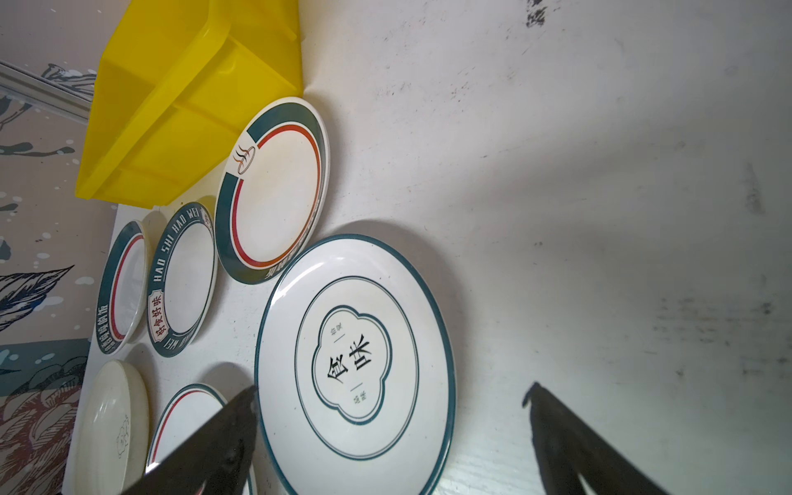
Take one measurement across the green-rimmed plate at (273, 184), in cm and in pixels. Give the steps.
Real size ≈ 17.8 cm
Edge pixels: (248, 283), (296, 98)
Size in the image = √((296 - 248)² + (283 - 98)²) = 191 px
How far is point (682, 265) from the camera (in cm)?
12.5
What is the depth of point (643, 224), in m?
0.134
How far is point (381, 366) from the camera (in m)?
0.198
